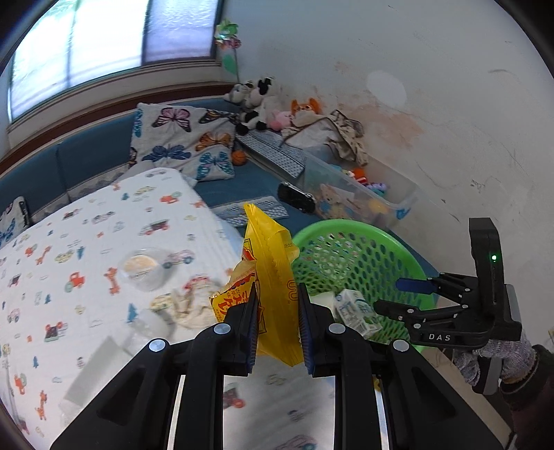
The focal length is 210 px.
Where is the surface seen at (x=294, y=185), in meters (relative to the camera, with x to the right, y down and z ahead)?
(0.084, -0.235, 0.969)

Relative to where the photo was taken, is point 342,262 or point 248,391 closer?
point 248,391

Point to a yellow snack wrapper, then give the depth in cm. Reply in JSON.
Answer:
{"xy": [274, 273], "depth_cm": 11.4}

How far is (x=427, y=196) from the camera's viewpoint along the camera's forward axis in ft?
2.303

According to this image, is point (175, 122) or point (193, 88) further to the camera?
point (193, 88)

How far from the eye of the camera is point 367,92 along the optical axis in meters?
0.720

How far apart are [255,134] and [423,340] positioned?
3.968ft

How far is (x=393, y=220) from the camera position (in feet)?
2.212

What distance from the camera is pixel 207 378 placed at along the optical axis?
1.98 inches

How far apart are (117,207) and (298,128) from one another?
0.882m

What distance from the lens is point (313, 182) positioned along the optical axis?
81.7 cm

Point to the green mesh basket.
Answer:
[350, 260]

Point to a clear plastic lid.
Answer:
[144, 272]

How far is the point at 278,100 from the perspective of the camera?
1055 millimetres

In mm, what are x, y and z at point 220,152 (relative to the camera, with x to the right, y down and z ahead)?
(-293, -440, 1038)

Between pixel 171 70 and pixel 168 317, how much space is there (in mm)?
1918

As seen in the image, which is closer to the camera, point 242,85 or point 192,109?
point 192,109

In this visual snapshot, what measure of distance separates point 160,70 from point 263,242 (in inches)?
75.80

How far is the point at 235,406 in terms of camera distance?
6.26 inches

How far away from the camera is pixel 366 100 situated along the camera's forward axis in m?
0.742
